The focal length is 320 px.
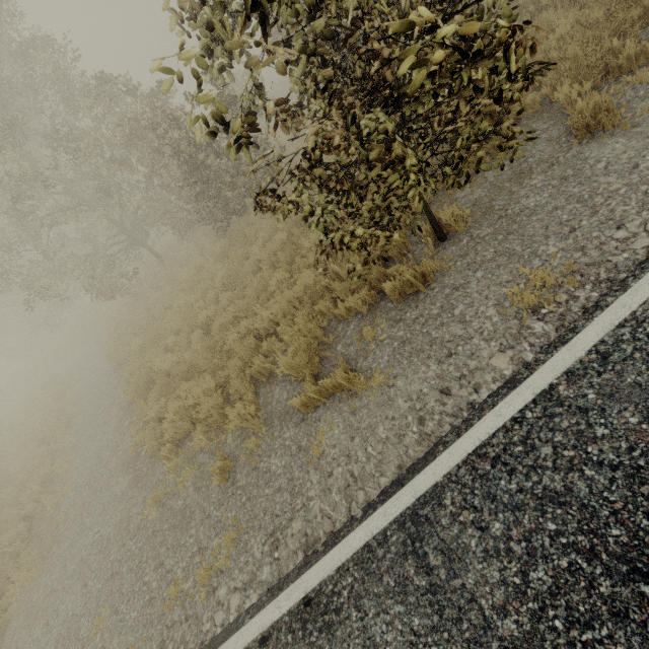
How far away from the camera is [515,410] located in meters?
2.88

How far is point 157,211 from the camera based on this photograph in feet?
52.3

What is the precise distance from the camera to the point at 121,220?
16.0 metres

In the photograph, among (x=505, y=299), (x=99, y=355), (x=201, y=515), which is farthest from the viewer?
(x=99, y=355)

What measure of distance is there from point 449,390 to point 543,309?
1.27m

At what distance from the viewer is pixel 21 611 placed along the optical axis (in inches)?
257

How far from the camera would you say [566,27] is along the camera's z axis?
566 cm

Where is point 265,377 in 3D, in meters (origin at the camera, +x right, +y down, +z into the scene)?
(-1.07, 0.96, 5.87)

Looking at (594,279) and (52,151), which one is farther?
(52,151)

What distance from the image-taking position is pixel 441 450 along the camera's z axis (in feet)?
10.2

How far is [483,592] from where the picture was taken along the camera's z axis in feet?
7.51

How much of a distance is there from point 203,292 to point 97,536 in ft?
22.4

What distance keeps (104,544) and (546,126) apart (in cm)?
1047

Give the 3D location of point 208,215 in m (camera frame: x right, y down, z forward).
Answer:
(-4.23, -3.97, 11.82)

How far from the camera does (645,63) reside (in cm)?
452

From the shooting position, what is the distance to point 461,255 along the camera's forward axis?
4.60 m

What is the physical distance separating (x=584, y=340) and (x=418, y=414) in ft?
5.55

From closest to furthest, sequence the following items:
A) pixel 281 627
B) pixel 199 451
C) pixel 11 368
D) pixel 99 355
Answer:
1. pixel 281 627
2. pixel 199 451
3. pixel 99 355
4. pixel 11 368

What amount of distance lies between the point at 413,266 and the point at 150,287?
47.0ft

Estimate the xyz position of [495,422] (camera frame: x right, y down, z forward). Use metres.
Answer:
(1.54, 0.88, 2.93)

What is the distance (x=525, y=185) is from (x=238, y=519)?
20.0ft

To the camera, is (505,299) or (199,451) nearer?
(505,299)
